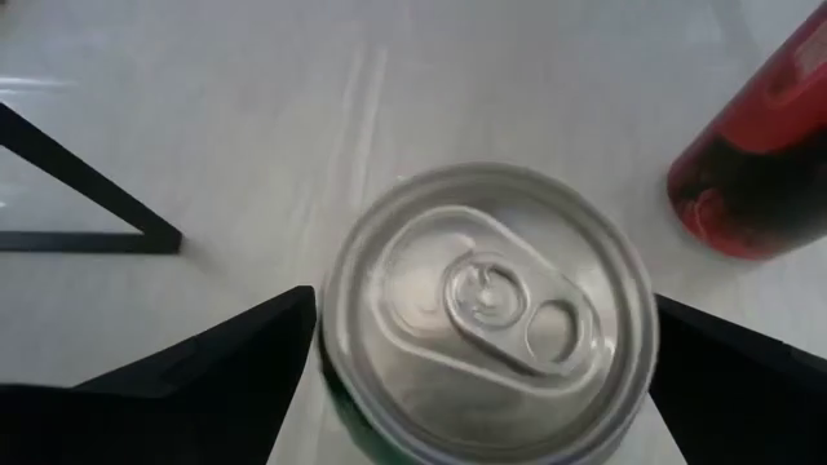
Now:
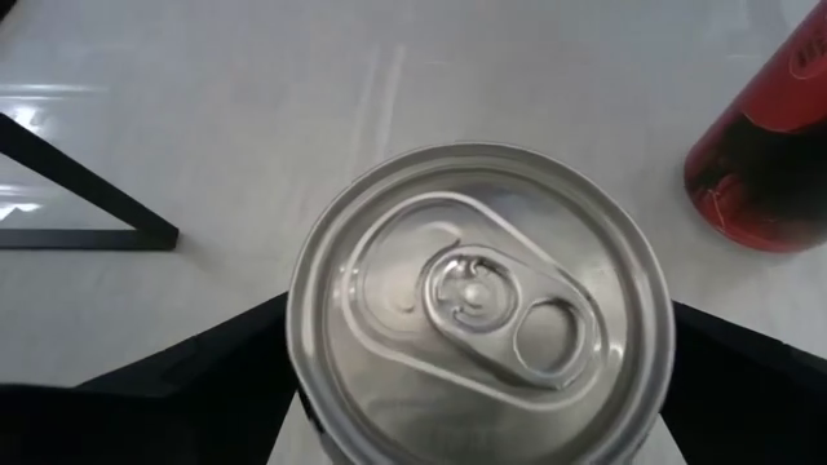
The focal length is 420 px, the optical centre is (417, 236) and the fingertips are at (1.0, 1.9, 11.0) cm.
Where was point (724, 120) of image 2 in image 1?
[704, 139]
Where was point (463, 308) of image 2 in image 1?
[479, 309]
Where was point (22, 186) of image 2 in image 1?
[18, 185]
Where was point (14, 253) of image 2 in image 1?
[14, 255]
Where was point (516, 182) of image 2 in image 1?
[521, 198]
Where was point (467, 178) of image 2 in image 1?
[477, 194]
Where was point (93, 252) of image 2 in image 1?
[96, 255]
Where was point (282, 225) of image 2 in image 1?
[282, 230]
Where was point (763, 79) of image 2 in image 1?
[738, 104]
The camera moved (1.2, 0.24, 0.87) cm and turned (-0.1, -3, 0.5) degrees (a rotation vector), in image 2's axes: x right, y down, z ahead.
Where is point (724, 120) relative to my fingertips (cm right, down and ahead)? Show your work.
Match in image 1: (704, 139)
Lens distortion: small
Corrected for the turn = (704, 139) rotated by (0.1, 3, -0.5) degrees = (737, 132)
Shift in x = 737 - 724 = 13 px
Pixels from centre = 737 - 417 = 320 px
Depth = (focal length * move right - pixels from centre * move ahead) / shift = (420 * 1.2 - 320 * 0.87) / 13 = (504 - 278.4) / 13 = 225.6 / 13 = 17.4 cm
Right of the camera: about 12.9 cm
Down from the camera: about -4.9 cm
Offset = (right, down, depth) - fingertips = (12.9, -4.9, 17.4) - (1.0, 1.9, 11.0) = (11.9, -6.8, 6.4) cm
Between the fingers? no
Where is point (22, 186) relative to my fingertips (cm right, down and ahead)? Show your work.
Match in image 1: (18, 185)
Lens distortion: small
Corrected for the turn = (18, 185) rotated by (0.1, 3, -0.5) degrees = (57, 190)
Shift in x = 57 - 22 = 35 px
Pixels from centre = 57 - 417 = -360 px
Depth = (focal length * move right - pixels from centre * move ahead) / shift = (420 * 1.2 - (-360) * 0.87) / 35 = (504 - (-313.2)) / 35 = 817.2 / 35 = 23.3 cm
Right of the camera: about -22.2 cm
Down from the camera: about -2.8 cm
Offset = (right, down, depth) - fingertips = (-22.2, -2.8, 23.3) - (1.0, 1.9, 11.0) = (-23.2, -4.7, 12.3) cm
Between the fingers? no
